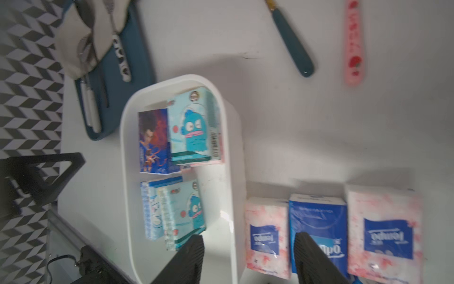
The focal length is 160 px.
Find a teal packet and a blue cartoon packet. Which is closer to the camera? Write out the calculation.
Teal packet: pixel (189, 127), depth: about 16.9 cm
Blue cartoon packet: pixel (153, 139), depth: about 19.5 cm
Depths: 16.9 < 19.5
Answer: teal packet
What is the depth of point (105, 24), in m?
0.31
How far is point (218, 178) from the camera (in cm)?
22.4
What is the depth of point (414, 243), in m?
0.13
